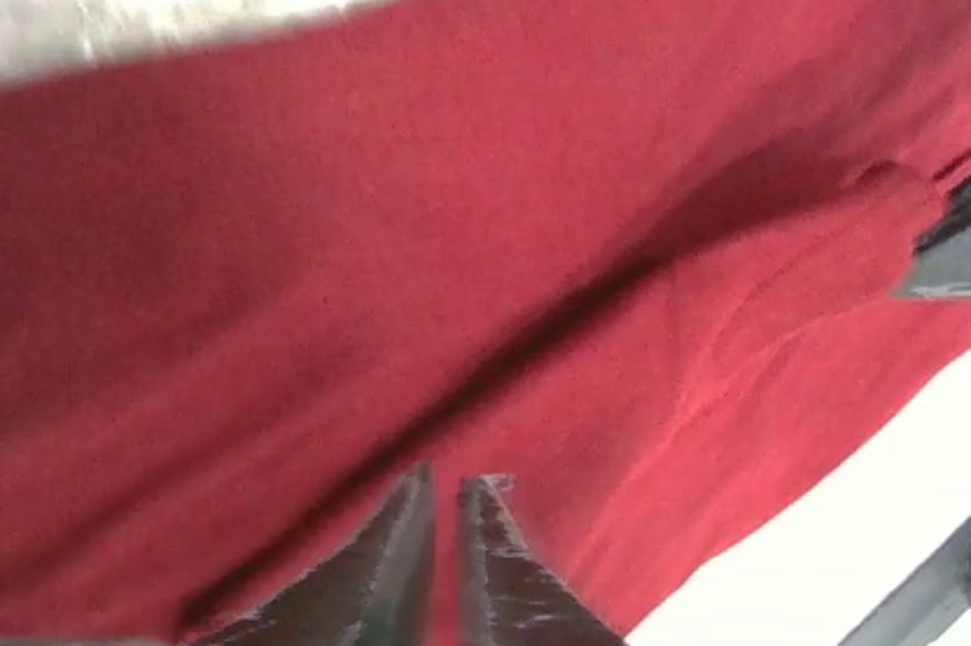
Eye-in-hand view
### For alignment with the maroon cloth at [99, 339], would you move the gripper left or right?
Left.

